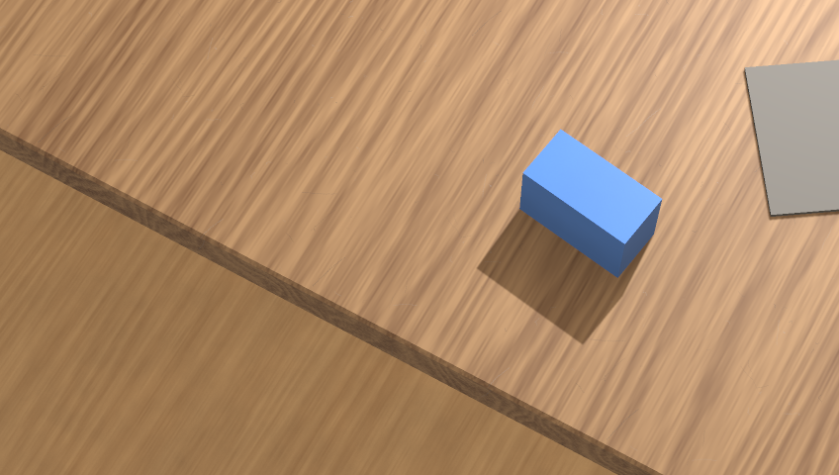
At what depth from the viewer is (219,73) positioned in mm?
1121

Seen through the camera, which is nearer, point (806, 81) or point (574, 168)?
point (574, 168)

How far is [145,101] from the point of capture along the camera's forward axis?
3.656 feet

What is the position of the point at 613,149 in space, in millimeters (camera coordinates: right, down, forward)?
(105, -47, 1100)

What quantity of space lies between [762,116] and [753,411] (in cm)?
17.0

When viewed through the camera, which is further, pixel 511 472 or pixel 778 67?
pixel 511 472

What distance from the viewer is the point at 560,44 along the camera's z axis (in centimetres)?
112.8

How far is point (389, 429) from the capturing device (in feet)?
5.528

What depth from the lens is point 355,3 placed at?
114.0cm

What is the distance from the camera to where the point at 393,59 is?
1124mm

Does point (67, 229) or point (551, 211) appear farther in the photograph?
point (67, 229)

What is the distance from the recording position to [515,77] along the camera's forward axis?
3.672ft

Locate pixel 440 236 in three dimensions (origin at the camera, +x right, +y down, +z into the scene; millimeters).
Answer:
(11, -1, 1079)

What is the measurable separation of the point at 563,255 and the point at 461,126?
9.4 cm

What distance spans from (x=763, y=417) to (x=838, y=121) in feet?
0.582

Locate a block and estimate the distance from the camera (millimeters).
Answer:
(589, 203), 1039 millimeters

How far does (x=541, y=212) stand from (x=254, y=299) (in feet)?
2.295

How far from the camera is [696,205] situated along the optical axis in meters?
1.086
